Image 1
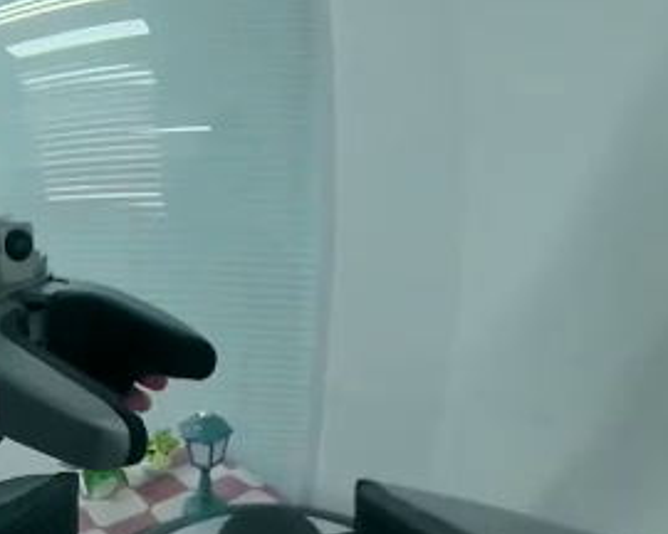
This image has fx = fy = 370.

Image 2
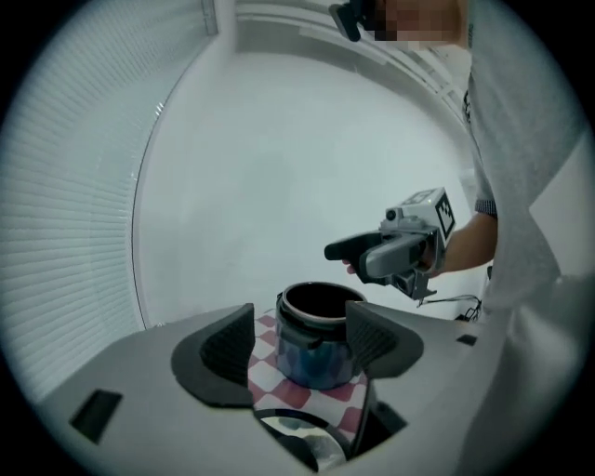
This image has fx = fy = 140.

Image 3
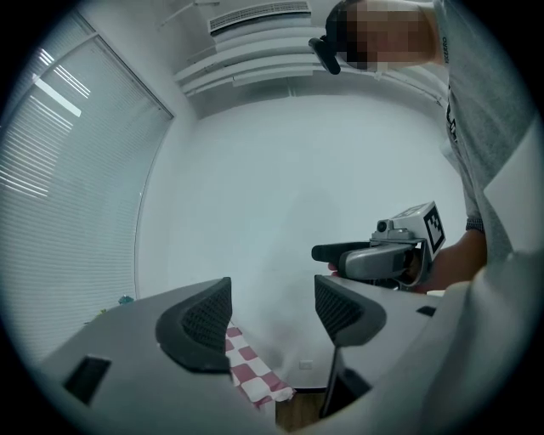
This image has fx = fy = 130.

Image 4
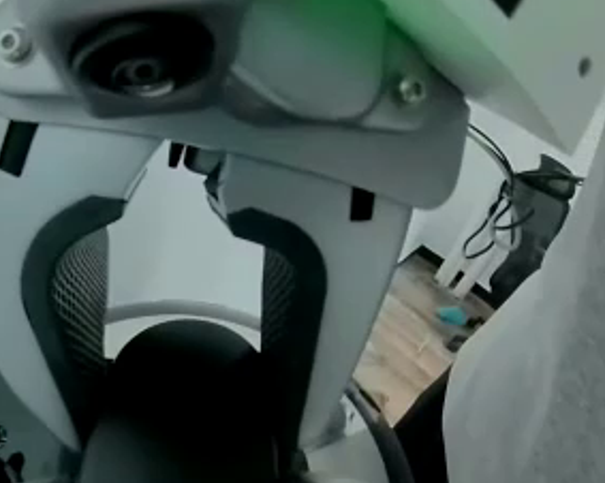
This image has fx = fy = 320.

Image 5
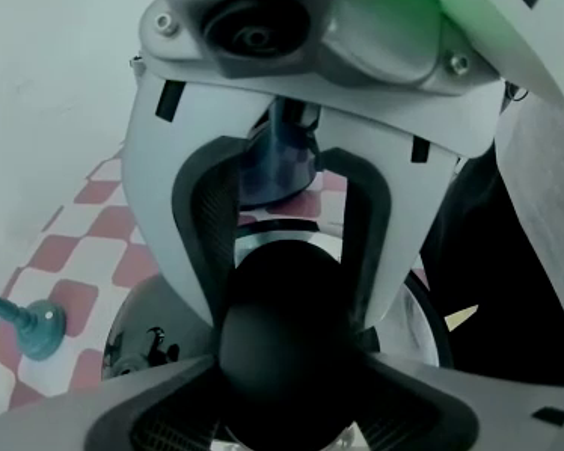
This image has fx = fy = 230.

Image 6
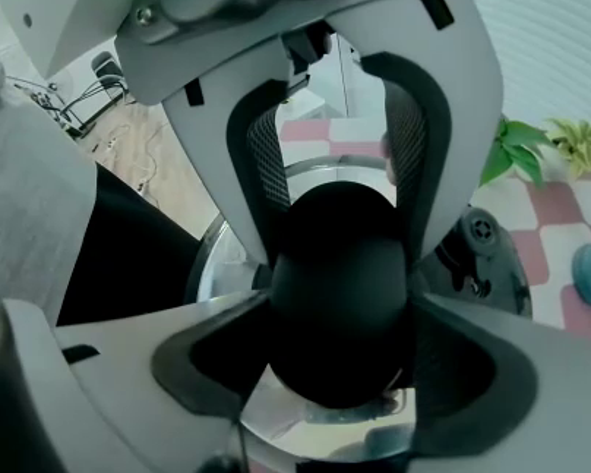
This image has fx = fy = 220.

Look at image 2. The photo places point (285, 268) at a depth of 70.6 centimetres.
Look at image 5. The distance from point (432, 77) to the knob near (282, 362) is 10.6 centimetres.
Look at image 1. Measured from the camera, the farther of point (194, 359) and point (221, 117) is point (221, 117).
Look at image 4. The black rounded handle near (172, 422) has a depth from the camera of 7.4 centimetres.
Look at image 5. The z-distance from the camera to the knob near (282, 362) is 7.5 centimetres.
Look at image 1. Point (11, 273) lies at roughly 14.3 centimetres from the camera.
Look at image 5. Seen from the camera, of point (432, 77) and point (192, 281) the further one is point (192, 281).
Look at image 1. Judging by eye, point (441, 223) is 80.7 centimetres from the camera.
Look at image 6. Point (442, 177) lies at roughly 7.7 centimetres from the camera.
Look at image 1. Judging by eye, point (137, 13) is 70.8 centimetres from the camera.
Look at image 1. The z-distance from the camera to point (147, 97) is 72.1 centimetres.
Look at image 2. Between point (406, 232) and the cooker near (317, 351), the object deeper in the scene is the cooker near (317, 351).
